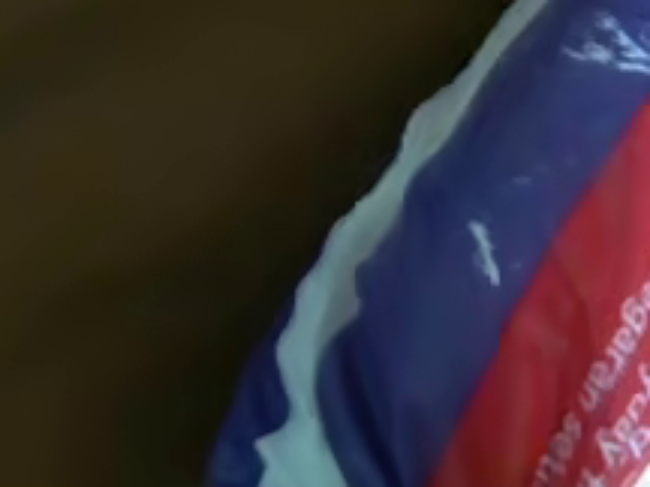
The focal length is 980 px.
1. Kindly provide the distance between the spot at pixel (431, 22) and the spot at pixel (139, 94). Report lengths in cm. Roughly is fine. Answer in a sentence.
Measured in 3D, the distance from the spot at pixel (431, 22) to the spot at pixel (139, 94) is 4 cm.
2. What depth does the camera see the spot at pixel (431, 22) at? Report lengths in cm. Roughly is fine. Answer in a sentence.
The spot at pixel (431, 22) lies at roughly 14 cm from the camera.
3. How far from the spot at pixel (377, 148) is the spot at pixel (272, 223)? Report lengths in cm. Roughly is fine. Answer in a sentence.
The distance from the spot at pixel (272, 223) to the spot at pixel (377, 148) is 2 cm.
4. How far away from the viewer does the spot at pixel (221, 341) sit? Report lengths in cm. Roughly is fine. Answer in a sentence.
The spot at pixel (221, 341) is at a depth of 13 cm.
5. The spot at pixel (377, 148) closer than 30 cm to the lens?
yes
